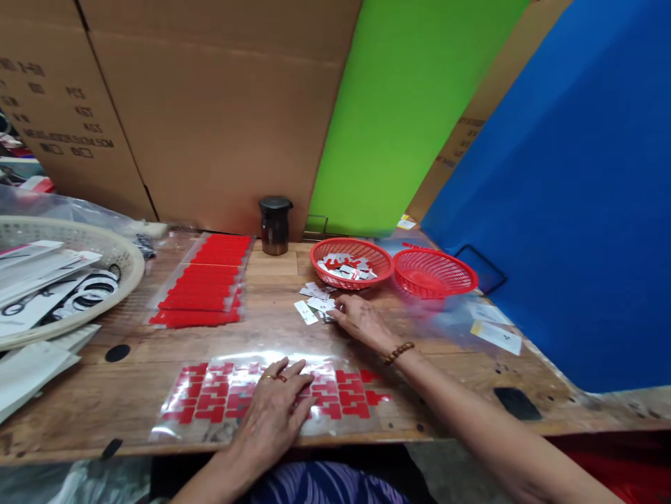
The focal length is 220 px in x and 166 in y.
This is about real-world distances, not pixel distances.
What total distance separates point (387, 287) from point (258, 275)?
0.309 m

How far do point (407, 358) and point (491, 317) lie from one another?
33.2cm

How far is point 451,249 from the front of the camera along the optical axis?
70.0cm

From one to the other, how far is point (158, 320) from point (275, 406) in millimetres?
286

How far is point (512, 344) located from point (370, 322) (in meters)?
0.327

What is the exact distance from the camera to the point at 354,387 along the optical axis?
0.340 metres

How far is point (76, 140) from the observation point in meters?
0.392

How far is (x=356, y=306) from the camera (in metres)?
0.368

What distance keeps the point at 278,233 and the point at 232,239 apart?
159 mm

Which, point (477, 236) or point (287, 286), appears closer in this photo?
point (287, 286)

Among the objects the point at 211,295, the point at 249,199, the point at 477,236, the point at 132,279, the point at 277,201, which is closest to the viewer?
the point at 132,279

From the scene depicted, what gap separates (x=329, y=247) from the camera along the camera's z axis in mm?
570

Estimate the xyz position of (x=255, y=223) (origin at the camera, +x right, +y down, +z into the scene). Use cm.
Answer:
(-23.0, -11.1, 59.7)

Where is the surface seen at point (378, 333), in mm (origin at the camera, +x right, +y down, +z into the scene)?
(59, 155, 329)

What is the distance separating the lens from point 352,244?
591 mm

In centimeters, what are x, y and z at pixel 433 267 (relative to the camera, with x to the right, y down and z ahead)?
(24.6, 5.2, 61.9)

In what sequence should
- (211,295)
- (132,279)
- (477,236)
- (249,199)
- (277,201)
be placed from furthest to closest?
(477,236) > (249,199) > (277,201) > (211,295) > (132,279)

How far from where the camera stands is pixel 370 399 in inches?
13.07

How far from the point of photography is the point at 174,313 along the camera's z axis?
1.210 feet

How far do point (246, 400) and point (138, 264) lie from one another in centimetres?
36.0

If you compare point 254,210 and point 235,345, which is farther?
point 254,210

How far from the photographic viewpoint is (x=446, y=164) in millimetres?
771
